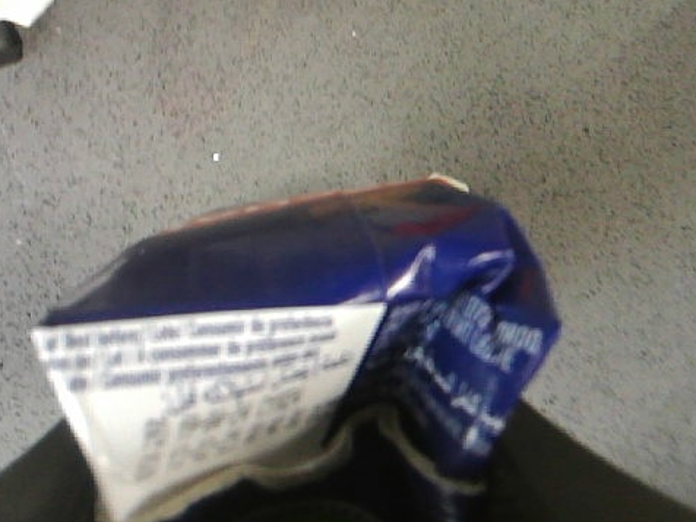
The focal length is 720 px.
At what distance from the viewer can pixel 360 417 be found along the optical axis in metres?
0.09

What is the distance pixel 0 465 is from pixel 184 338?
1.061 ft

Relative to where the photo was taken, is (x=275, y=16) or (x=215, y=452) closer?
(x=215, y=452)

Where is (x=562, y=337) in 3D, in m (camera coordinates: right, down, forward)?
(0.140, 0.049, 0.490)

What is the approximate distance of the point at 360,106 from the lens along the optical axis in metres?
0.48

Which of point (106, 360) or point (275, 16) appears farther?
point (275, 16)

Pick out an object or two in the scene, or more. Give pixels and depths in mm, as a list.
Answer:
- carton (309, 363): 75 mm

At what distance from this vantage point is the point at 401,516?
67mm

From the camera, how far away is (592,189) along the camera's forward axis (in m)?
0.54

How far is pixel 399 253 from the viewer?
0.246 feet

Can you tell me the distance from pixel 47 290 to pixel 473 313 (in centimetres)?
34.1

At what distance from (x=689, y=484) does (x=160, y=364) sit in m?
0.50

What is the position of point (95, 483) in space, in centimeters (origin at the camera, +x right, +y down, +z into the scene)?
(-2.7, 2.3, 7.7)

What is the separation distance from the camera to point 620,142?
568 millimetres

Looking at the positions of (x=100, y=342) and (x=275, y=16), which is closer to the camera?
(x=100, y=342)

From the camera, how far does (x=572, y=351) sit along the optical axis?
1.606 feet

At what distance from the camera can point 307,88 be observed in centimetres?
47.3
